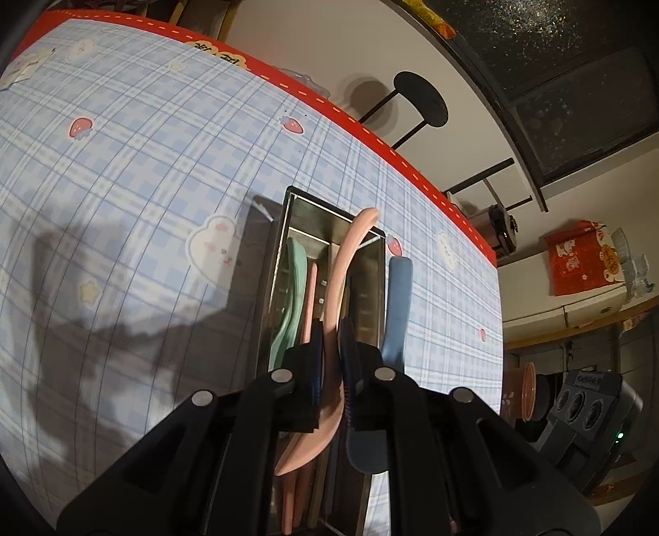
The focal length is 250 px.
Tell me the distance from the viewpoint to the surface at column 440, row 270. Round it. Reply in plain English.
The z-distance from the camera to the surface at column 440, row 270 is 34 cm.
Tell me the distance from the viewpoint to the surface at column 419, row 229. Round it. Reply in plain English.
The z-distance from the camera to the surface at column 419, row 229 is 34 cm.
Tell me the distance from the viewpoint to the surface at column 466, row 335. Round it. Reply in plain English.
The z-distance from the camera to the surface at column 466, row 335 is 34 cm.
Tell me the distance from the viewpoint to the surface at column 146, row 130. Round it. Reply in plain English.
The z-distance from the camera to the surface at column 146, row 130 is 15 cm.
